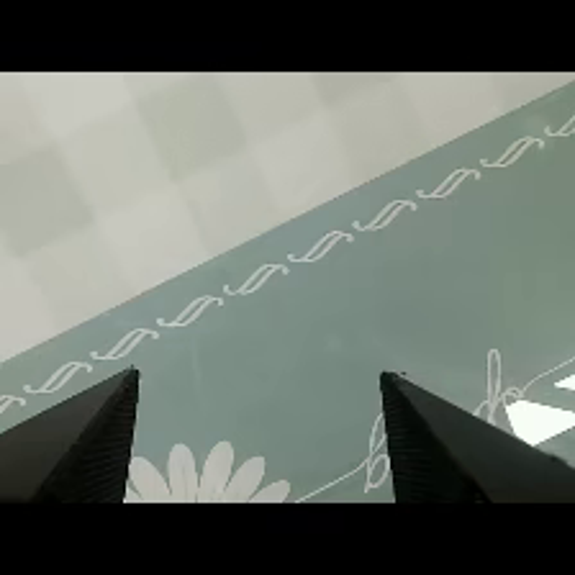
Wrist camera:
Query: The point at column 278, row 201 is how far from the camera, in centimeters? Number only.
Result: 29.4
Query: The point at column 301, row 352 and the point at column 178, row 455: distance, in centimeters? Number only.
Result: 8.0
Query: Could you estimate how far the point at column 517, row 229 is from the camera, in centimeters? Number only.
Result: 31.5
